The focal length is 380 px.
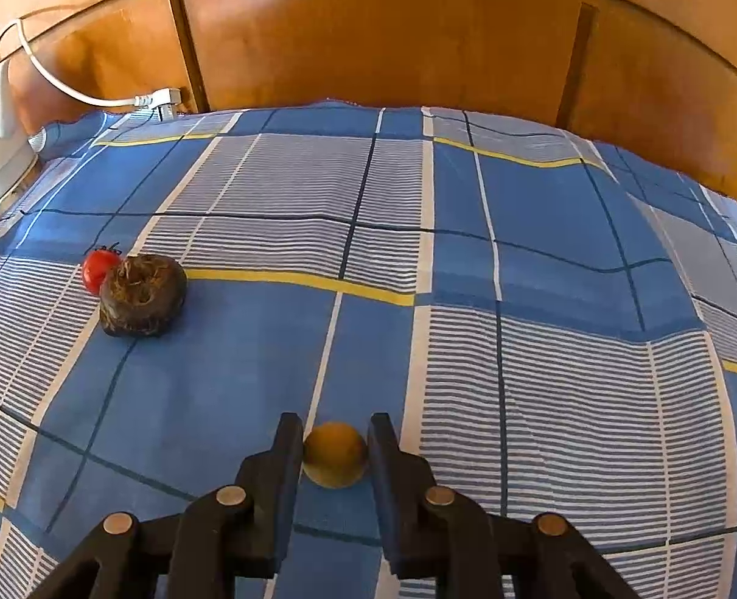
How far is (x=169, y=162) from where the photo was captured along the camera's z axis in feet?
0.858

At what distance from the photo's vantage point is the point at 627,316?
17.5 centimetres

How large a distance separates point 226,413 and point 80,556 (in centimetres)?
9.6

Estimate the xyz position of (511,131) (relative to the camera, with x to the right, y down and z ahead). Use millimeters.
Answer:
(131, -152, 297)

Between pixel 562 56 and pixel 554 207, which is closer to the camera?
pixel 554 207

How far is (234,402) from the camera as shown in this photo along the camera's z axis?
0.466ft

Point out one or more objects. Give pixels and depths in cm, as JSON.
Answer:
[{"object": "dark brown fruit", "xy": [143, 296], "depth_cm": 15.2}, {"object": "red tomato", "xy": [99, 269], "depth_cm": 16.4}, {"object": "small yellow-brown round fruit", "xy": [335, 455], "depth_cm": 11.2}, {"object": "checked cloth", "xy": [555, 265], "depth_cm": 19.5}]

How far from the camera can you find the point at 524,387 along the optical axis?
14.9 cm

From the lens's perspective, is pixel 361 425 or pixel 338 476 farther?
pixel 361 425

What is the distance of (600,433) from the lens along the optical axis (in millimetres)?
135

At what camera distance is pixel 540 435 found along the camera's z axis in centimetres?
13.5

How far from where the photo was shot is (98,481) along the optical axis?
0.112 m

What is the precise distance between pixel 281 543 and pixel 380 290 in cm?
12.9

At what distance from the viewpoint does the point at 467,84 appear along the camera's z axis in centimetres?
31.6

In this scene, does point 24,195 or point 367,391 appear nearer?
point 367,391

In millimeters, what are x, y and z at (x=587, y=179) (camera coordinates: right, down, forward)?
(168, -93, 240)

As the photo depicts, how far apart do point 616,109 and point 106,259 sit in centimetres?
46.4

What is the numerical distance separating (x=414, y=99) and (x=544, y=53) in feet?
0.471
